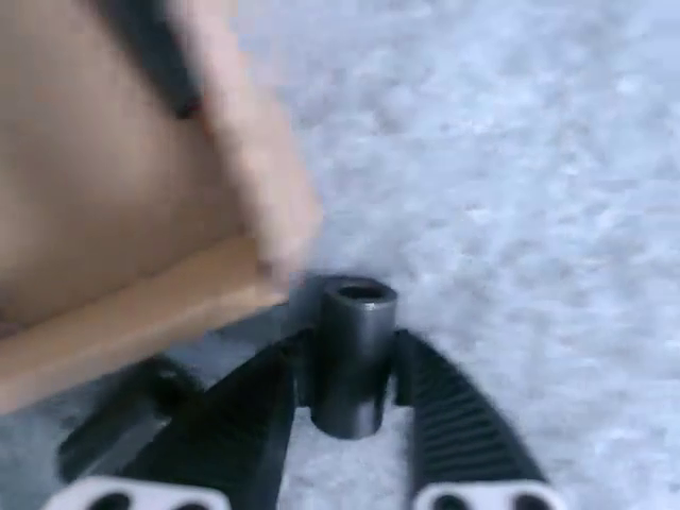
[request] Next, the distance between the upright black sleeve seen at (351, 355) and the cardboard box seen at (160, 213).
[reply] 54 mm
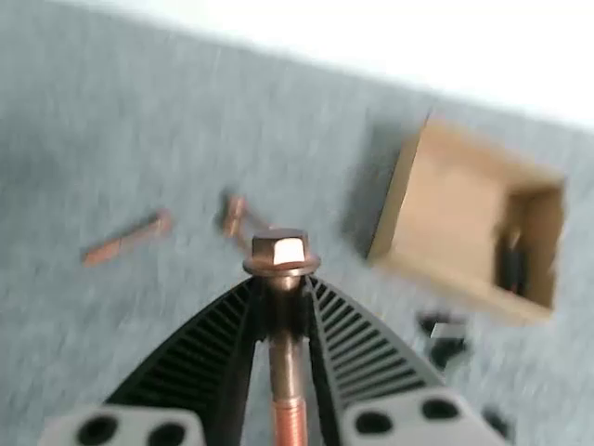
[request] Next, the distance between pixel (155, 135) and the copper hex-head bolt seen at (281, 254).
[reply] 315 mm
